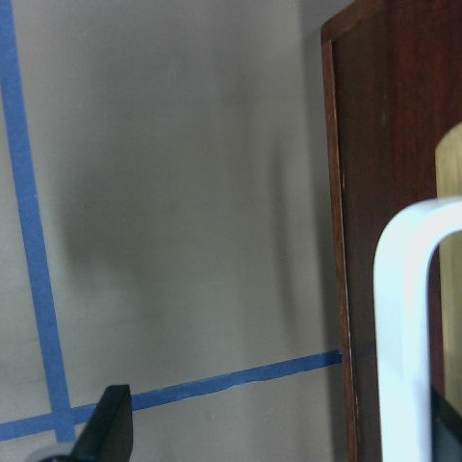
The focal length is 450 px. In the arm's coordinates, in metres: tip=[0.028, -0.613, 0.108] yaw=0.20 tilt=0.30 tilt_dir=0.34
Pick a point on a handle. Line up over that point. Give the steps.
Handle: pixel (409, 319)
Going straight down, the gripper lands at: (196, 316)
Error right in the picture ≈ 0.034 m
Error up in the picture ≈ 0.033 m
Picture right, in the arm's axes = (cos(yaw), sin(yaw)) = (cos(0.20), sin(0.20)) = (0.980, 0.199)
Picture up, in the arm's axes = (-sin(yaw), cos(yaw)) = (-0.199, 0.980)
Move = error right × picture right + error up × picture up = 0.034 × (0.980, 0.199) + 0.033 × (-0.199, 0.980) = (0.027, 0.039) m
New position = tip + move = (0.028, -0.613) + (0.027, 0.039) = (0.055, -0.574) m
Length of the move = √(0.027² + 0.039²) = 0.047 m
Lined up before the move (within 0.02 m)? 0.047 ≥ 0.02, so no
